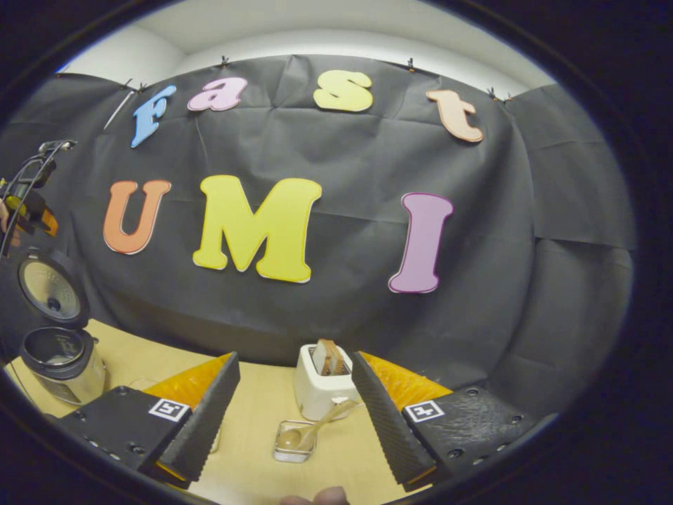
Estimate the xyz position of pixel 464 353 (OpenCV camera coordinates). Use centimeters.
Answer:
(42.5, 33.6, 58.2)

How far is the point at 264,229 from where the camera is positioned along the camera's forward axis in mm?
585

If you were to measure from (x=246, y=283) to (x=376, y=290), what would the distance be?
0.353m

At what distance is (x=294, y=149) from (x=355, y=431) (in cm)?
85.7

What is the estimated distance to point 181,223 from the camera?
0.582m

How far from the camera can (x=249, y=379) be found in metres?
0.546

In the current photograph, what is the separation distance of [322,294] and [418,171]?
1.590ft

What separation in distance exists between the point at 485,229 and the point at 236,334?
0.842 metres

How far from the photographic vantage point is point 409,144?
61.9 centimetres

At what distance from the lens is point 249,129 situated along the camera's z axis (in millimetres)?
595

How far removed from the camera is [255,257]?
58.8 centimetres

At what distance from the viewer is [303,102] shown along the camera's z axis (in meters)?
0.614

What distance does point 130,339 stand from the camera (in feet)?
1.785

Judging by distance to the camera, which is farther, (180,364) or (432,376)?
(432,376)

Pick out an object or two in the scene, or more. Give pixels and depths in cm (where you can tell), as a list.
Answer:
- chopstick holder [293, 443]: 27.0 cm
- rice cooker [59, 358]

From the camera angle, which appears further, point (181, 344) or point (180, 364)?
point (181, 344)

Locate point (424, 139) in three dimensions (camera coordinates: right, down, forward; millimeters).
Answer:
(296, -405, 617)
